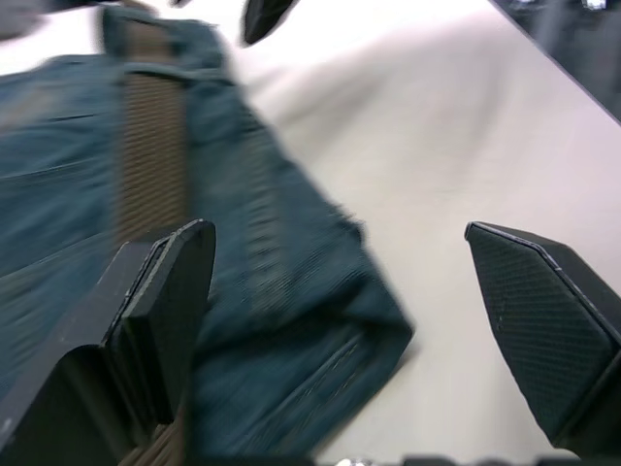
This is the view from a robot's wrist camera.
Along the camera's viewing axis, the surface at (41,307) is 0.168 m out.
Along the camera's viewing axis, the surface at (232,220) is 0.181 m out.
Along the camera's viewing axis, the surface at (188,69) is 0.271 m out.
Along the camera's viewing axis, the surface at (217,208) is 0.191 m out.
